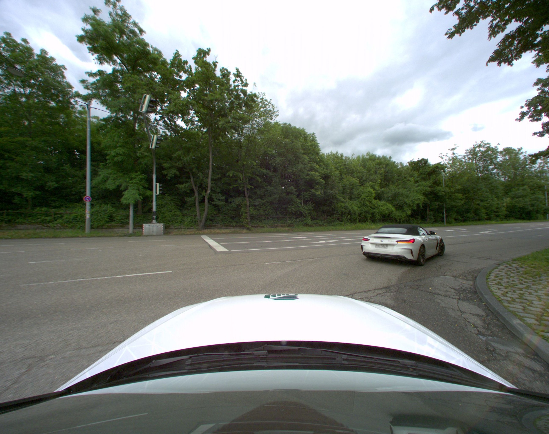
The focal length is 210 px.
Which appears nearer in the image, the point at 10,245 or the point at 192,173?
the point at 10,245

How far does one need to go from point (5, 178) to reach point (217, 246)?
54.5 feet

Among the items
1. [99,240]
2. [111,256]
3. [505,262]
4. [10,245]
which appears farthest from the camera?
[99,240]

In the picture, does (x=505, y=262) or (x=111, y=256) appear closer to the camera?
(x=505, y=262)

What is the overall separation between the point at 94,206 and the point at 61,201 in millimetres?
3960

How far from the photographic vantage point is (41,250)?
9658 millimetres

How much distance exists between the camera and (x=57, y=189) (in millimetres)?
19838

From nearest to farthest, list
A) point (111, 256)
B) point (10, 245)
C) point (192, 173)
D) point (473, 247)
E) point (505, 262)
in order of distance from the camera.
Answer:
1. point (505, 262)
2. point (111, 256)
3. point (473, 247)
4. point (10, 245)
5. point (192, 173)

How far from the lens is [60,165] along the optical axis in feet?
58.9

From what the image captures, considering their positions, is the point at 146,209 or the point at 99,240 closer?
the point at 99,240

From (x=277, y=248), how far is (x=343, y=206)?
1914 cm

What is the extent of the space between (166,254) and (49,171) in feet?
70.5

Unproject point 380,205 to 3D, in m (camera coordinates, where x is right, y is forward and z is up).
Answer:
(14.54, 29.21, 1.49)

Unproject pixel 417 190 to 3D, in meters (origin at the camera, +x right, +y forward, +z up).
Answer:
(21.09, 31.03, 3.75)

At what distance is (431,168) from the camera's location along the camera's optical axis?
29653mm

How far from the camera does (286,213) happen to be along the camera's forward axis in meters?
23.7

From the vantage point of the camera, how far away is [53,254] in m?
8.38

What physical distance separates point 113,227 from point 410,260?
20.6m

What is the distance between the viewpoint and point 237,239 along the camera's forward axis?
14.5 meters

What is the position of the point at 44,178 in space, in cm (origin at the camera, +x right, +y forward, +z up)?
(-1990, 1747, 316)

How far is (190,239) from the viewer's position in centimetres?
1444

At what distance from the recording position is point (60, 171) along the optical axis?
17.2 m

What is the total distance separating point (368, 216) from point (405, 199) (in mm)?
6738
